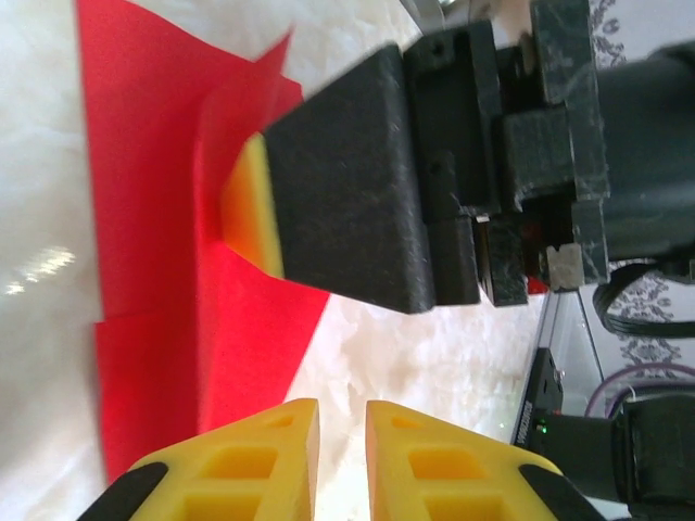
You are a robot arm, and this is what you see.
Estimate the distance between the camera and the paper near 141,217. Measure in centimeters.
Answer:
approximately 13.0 centimetres
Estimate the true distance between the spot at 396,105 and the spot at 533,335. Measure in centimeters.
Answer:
approximately 40.3 centimetres
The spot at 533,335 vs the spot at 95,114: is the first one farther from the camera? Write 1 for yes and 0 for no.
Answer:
1
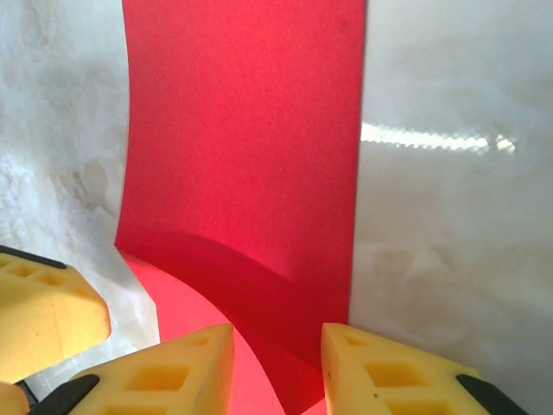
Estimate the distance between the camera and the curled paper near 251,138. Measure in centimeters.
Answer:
approximately 9.6 centimetres
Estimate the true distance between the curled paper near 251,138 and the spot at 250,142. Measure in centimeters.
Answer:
approximately 0.1 centimetres
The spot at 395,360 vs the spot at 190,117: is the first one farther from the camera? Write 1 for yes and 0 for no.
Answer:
0
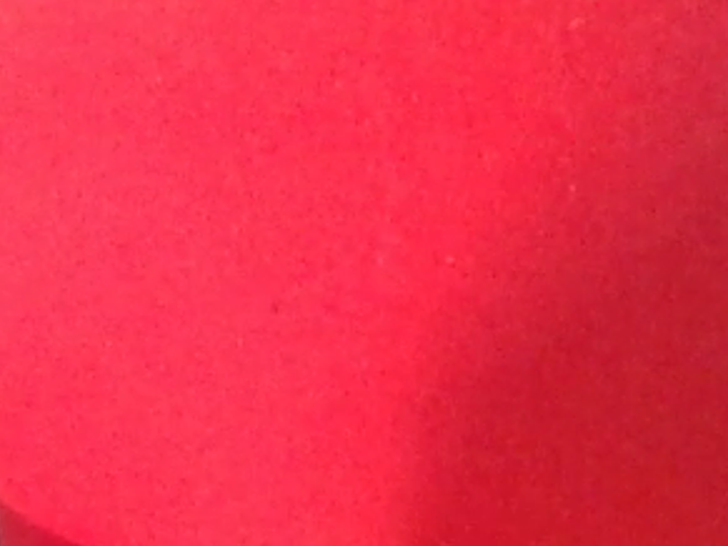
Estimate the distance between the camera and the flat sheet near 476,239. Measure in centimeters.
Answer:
approximately 6.9 centimetres
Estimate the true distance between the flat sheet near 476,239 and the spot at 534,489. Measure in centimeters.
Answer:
approximately 1.8 centimetres
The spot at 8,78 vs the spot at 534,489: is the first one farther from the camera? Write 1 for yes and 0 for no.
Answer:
1
